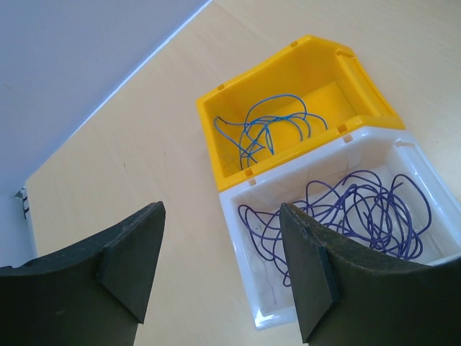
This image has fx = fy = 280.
**Question:** Please tell me how long the yellow bin located at (319, 70) is.
**Answer:** Roughly 7.0 inches.

**Question:** Please compare the white rectangular plastic bin located at (390, 153) and the yellow bin located at (319, 70) and say which is nearer to the camera.
**Answer:** That would be the white rectangular plastic bin.

**Question:** So how far is the yellow bin located at (319, 70) from the white rectangular plastic bin located at (390, 153)?
**Answer:** About 5.0 inches.

